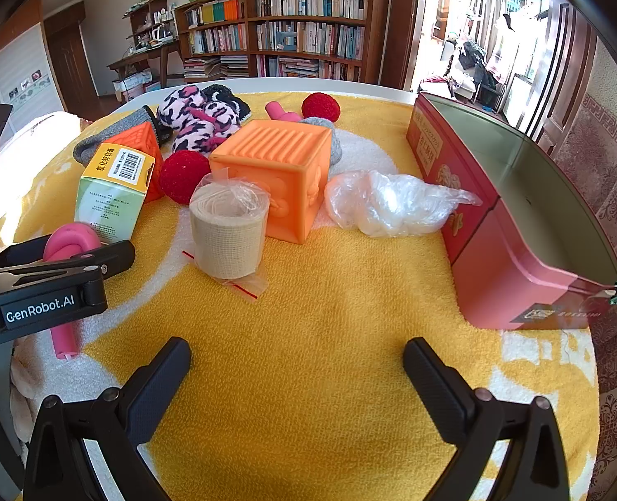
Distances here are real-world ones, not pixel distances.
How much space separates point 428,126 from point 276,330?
8.45 inches

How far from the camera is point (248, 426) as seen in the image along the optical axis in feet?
0.279

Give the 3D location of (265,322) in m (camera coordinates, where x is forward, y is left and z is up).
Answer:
(0.117, 0.020, -0.035)

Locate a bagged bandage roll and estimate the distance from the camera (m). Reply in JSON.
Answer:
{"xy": [229, 229], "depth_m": 0.104}

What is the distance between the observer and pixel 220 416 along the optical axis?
0.087m

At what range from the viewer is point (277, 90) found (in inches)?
14.88

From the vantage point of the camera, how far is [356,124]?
0.272 metres

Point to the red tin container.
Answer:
(520,249)

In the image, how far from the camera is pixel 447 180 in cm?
15.9

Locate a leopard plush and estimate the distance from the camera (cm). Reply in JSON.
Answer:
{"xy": [196, 117], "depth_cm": 19.9}

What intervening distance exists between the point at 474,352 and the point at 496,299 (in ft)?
0.103

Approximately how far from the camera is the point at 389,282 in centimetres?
13.4

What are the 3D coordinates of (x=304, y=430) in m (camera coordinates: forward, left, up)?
(0.085, 0.001, -0.074)

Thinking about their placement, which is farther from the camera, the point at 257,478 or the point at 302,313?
the point at 302,313

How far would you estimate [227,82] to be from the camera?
17.65 inches

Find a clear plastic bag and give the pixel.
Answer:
(392, 202)

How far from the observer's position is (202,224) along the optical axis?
103mm

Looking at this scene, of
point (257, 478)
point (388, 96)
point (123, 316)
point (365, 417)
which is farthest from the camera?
point (388, 96)

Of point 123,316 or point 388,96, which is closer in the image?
point 123,316

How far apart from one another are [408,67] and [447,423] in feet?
5.405

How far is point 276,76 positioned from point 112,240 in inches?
67.55
